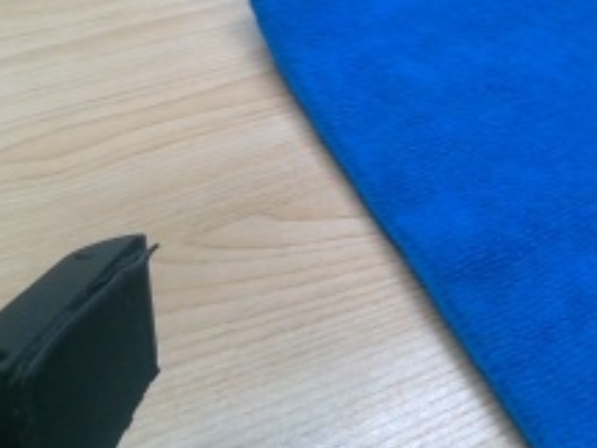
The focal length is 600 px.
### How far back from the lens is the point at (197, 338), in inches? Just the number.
6.1

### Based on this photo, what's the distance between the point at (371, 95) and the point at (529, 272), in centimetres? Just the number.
8.2

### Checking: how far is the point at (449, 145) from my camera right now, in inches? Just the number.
7.8

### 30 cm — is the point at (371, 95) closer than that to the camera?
Yes

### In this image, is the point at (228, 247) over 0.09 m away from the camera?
Yes

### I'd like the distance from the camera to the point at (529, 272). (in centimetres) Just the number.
16.8

